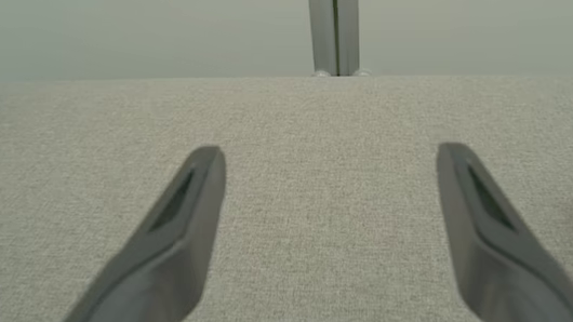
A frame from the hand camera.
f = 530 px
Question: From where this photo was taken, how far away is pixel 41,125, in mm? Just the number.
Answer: 485

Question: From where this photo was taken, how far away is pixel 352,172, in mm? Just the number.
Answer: 379

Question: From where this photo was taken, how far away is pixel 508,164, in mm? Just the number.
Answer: 372

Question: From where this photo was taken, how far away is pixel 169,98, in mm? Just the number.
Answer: 511

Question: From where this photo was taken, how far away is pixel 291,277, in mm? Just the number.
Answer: 307

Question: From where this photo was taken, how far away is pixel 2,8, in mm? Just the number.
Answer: 871

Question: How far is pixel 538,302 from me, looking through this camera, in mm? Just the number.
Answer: 74

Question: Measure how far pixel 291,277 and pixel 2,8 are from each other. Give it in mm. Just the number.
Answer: 797

